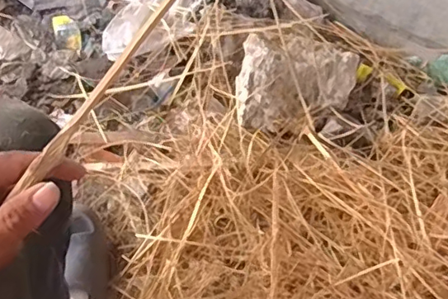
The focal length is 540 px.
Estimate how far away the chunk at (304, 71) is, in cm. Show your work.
Opposite edges: (235, 81), (356, 81)
Real size ≈ 22.8 cm
Size in the image = 356 - 235 = 121 px
Distance = focal length * real size / size in the image = 540 * 22.8 / 121 = 101.8 cm
